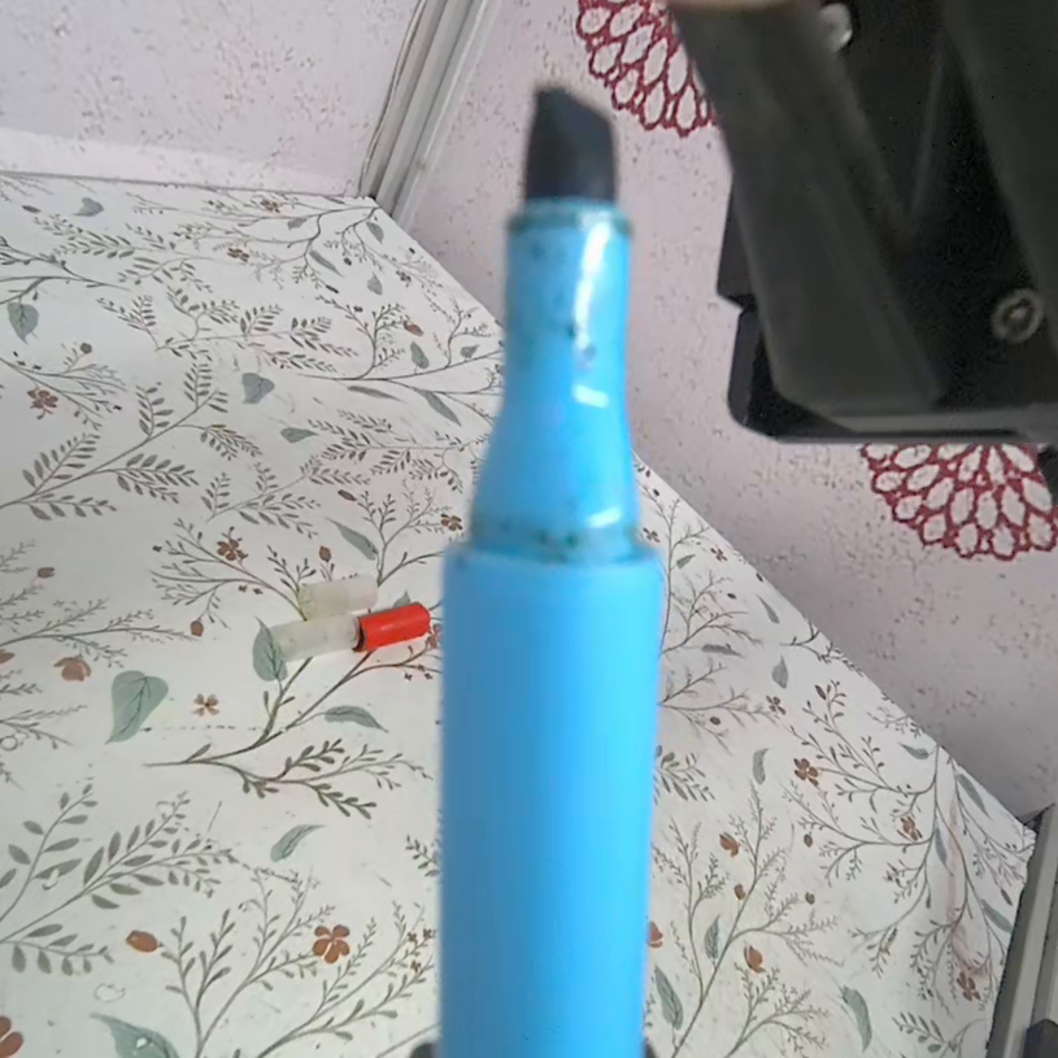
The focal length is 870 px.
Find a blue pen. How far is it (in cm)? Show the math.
Position in the image: (554, 574)
Edges: (441, 728), (654, 733)
Size in pixels = √((654 - 441)² + (733 - 728)²) = 213 px
Physical size ≈ 1.4 cm
Distance = focal length · physical size / size in pixels = 870 · 1.4 / 213 = 5.7 cm
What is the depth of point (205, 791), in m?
0.327
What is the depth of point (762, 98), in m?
0.078
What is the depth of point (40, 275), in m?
0.478
